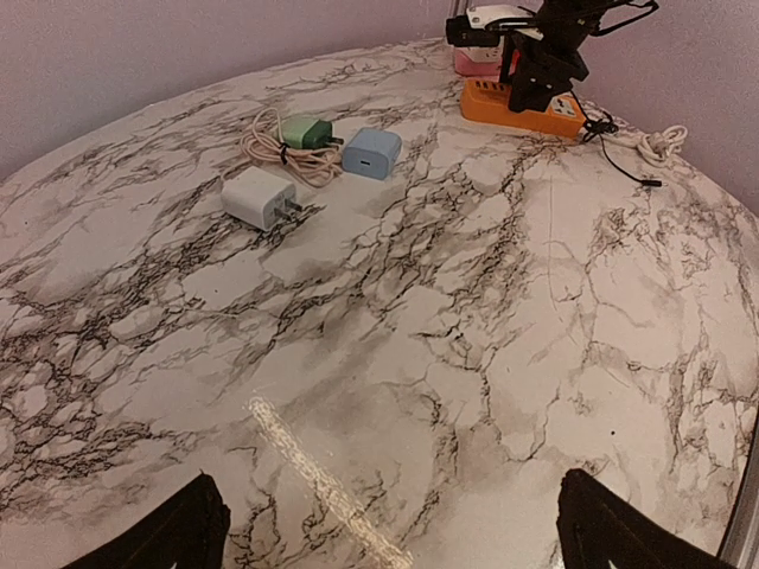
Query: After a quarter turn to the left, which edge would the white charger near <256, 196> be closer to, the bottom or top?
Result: bottom
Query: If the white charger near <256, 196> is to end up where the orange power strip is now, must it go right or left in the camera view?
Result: right
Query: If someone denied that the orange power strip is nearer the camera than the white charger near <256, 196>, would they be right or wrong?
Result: right
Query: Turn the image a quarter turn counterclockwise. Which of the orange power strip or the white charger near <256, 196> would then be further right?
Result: the white charger
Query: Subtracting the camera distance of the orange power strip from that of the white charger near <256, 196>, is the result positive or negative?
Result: negative
